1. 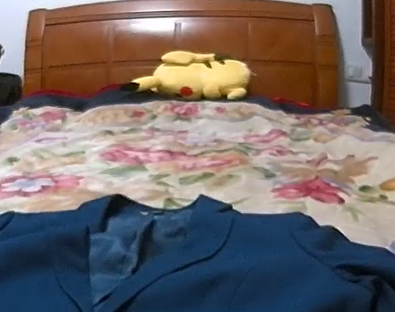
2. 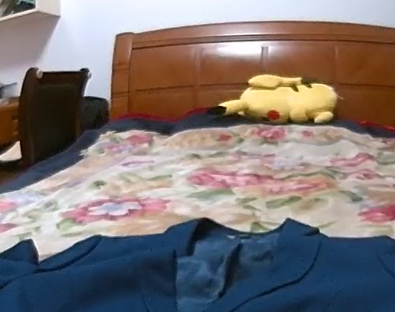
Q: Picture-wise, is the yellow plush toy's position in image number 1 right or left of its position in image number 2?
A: left
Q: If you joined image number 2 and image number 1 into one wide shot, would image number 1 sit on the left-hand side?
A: no
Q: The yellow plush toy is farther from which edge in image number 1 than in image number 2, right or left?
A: right
